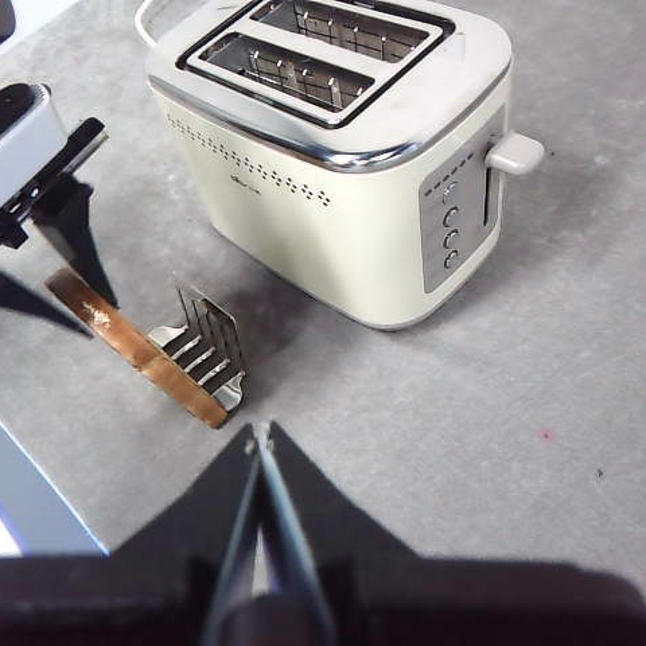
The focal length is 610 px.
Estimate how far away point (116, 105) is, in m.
0.763
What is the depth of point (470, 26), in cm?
37.4
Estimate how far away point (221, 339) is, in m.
0.499
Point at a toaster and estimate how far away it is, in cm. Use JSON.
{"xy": [350, 147], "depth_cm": 33.8}
